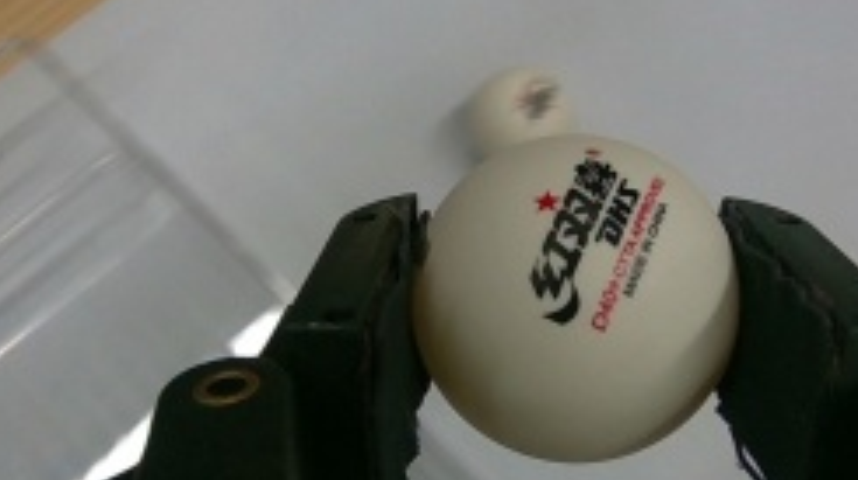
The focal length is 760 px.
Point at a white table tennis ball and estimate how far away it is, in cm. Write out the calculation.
Location: (520, 110)
Endpoints: (466, 122), (561, 94)
Apparent size = sqrt((561 - 466)**2 + (122 - 94)**2) = 99 px
Real size ~ 3.6 cm
Depth = focal length * real size / apparent size = 760 * 3.6 / 99 = 27.6 cm
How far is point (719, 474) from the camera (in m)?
0.272
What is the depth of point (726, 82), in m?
0.326
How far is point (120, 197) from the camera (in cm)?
29.9
